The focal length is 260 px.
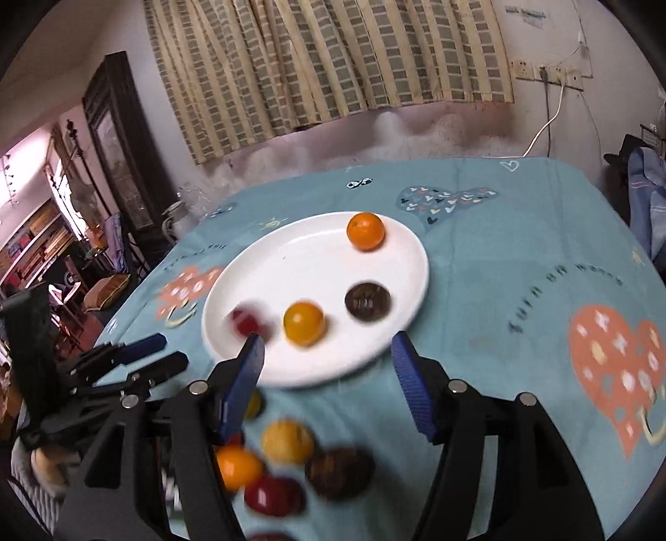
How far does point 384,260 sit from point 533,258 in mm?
173

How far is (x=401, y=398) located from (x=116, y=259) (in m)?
2.101

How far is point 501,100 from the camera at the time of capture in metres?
0.548

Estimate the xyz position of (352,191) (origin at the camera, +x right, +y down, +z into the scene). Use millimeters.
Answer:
(42, -151, 472)

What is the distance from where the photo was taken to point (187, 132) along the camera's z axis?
3.327ft

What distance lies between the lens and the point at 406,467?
0.129 meters

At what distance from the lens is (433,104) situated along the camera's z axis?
74.8 centimetres

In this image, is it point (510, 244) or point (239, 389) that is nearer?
point (239, 389)

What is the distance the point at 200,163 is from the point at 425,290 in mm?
1315

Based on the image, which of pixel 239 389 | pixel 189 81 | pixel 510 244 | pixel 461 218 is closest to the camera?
pixel 239 389

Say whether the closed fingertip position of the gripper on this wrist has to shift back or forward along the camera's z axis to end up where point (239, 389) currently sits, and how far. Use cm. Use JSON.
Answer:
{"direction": "back", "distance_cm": 4.9}

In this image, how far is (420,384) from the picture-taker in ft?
0.263

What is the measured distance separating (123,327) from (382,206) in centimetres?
50.6

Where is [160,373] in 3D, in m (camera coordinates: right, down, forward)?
(-0.125, 0.075, 0.148)

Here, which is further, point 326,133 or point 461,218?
point 326,133

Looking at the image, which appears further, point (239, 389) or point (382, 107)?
point (382, 107)

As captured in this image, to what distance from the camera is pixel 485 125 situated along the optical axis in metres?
0.723

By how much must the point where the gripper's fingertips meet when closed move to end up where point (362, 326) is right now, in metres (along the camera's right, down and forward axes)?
(0.029, 0.015, 0.105)

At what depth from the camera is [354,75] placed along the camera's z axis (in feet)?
2.223

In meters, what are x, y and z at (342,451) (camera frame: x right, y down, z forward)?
(0.008, 0.118, 0.138)

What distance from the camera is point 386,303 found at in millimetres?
228

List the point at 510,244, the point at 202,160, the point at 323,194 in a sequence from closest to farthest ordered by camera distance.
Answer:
the point at 510,244 → the point at 323,194 → the point at 202,160

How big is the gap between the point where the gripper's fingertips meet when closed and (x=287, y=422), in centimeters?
8.4

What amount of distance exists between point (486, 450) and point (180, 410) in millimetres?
177

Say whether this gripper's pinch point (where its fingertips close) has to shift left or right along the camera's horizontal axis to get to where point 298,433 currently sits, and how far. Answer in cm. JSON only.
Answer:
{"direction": "left", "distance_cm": 2.3}

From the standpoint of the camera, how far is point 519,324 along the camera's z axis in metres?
0.171

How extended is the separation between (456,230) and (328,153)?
876 mm
